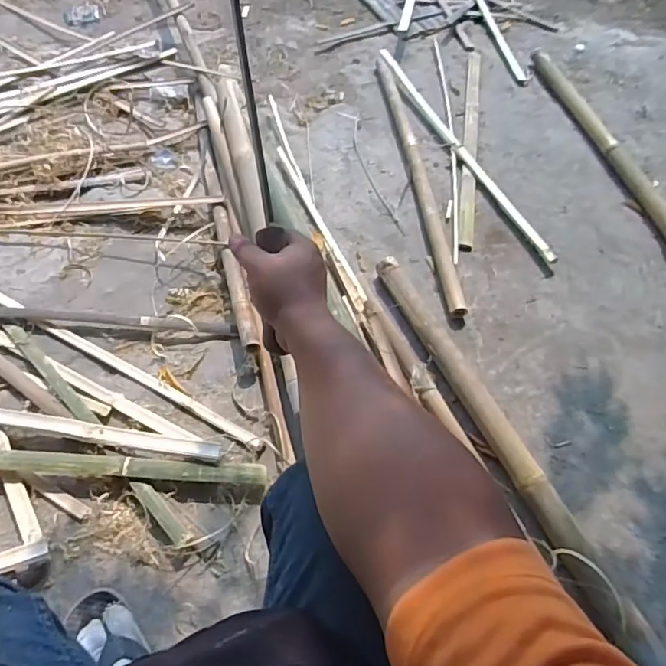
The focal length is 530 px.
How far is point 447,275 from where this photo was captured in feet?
3.822

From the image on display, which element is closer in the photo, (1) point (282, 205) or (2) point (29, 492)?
(2) point (29, 492)

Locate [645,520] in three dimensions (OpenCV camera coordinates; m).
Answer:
(0.513, 0.313, 0.969)

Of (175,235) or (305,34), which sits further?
(305,34)

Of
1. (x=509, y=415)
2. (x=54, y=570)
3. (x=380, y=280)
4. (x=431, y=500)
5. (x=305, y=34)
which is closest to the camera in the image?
(x=431, y=500)

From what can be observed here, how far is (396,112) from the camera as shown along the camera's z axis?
1.501 meters

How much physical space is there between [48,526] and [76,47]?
151.4cm

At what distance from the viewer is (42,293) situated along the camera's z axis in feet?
3.449

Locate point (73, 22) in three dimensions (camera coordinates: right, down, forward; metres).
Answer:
(-0.901, -1.070, 1.728)

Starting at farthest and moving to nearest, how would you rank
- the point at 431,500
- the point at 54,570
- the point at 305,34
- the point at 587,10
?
the point at 587,10 > the point at 305,34 > the point at 54,570 > the point at 431,500

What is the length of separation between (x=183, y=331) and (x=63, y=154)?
2.012 feet

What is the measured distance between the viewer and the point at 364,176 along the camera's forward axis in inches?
53.25

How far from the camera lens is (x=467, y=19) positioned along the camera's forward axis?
1877mm

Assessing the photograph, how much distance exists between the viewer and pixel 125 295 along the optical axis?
1.055 metres

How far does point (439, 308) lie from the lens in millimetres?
1135

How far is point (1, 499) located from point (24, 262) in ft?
1.728

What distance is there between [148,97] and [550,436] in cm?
133.4

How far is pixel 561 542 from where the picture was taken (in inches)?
34.39

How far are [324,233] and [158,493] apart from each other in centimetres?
66.5

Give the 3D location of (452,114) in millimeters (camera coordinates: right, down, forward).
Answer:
(319, -610, 1535)

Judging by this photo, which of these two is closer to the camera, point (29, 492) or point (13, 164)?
point (29, 492)

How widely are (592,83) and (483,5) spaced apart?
0.524 m

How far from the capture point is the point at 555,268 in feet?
4.096
